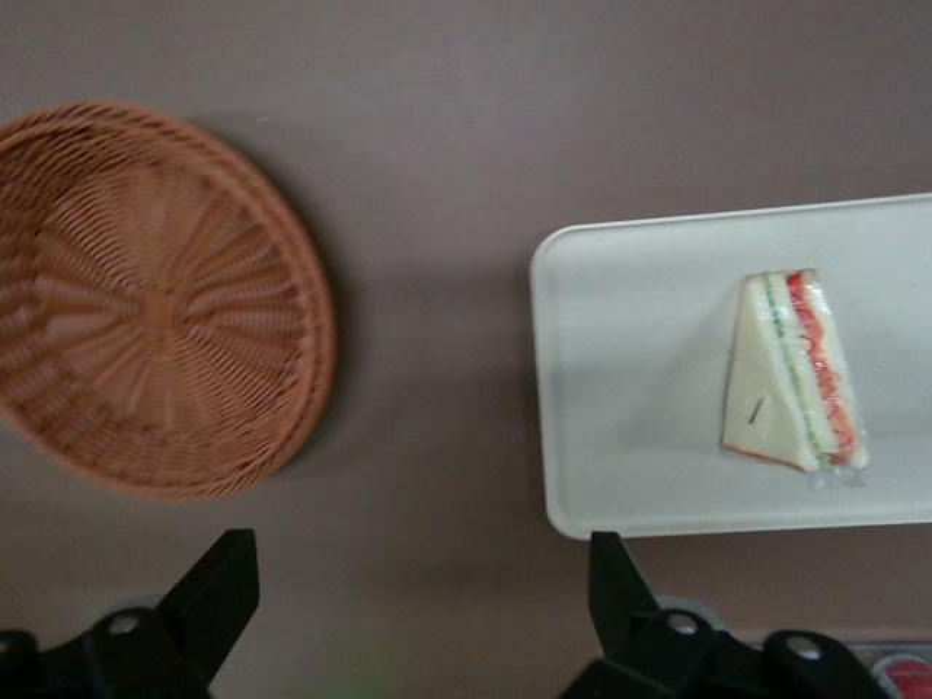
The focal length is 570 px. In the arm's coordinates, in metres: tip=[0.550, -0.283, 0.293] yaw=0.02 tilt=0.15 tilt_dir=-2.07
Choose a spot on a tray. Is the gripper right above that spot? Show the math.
Tray: at (635, 297)
Going straight down, the gripper lands at: (478, 317)
Gap right in the image ≈ 0.118 m
Gap up in the image ≈ 0.016 m
Image right, in the arm's axes = (cos(yaw), sin(yaw)) = (cos(0.02), sin(0.02)) = (1.000, 0.020)
Image up, in the arm's axes = (-sin(yaw), cos(yaw)) = (-0.020, 1.000)
Move = gap right × image right + gap up × image up = 0.118 × (1.000, 0.020) + 0.016 × (-0.020, 1.000) = (0.118, 0.018) m
Target = tip + move = (0.550, -0.283) + (0.118, 0.018) = (0.668, -0.265) m
Length of the move = √(0.118² + 0.018²) = 0.119 m
Lined up (within 0.02 m)? 0.119 ≥ 0.02, so no
